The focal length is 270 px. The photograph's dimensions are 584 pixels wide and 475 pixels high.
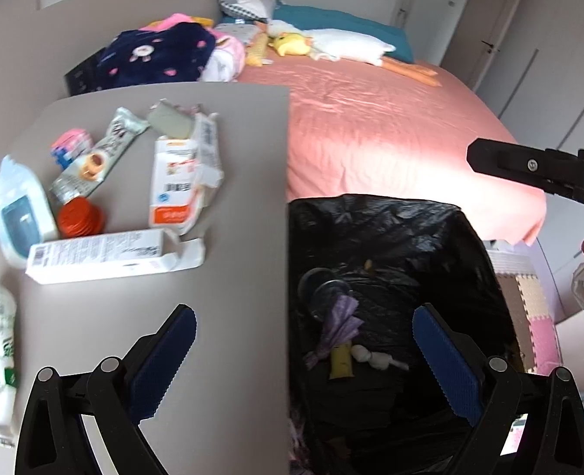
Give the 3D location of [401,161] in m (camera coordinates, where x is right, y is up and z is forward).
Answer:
(0.377, 0.267, 0.851)

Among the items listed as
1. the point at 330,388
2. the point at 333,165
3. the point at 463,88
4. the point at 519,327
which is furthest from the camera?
the point at 463,88

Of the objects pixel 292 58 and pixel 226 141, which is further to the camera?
pixel 292 58

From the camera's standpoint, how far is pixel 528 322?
3.248 ft

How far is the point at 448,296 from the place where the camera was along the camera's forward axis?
0.410 metres

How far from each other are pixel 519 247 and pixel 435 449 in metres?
1.735

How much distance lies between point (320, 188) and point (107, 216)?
787 mm

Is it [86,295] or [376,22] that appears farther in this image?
[376,22]

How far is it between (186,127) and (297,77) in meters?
0.986

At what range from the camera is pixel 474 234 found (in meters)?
0.363

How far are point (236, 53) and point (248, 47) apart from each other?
40.9 cm

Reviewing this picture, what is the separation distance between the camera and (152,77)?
0.428m

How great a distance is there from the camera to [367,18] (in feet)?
6.703

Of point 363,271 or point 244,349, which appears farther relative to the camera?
point 363,271

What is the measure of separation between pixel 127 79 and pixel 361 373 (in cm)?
74.6

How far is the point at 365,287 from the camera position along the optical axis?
516 millimetres

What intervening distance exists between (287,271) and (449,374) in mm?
150

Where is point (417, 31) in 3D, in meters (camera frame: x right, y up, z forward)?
(1.775, 3.016, 2.704)

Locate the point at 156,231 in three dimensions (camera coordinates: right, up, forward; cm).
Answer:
(-10.0, 0.4, 18.0)

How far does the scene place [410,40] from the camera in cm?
284.5

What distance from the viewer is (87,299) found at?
165mm

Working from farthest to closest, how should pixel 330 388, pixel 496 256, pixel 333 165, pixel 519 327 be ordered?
1. pixel 496 256
2. pixel 519 327
3. pixel 333 165
4. pixel 330 388

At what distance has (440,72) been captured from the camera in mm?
1534
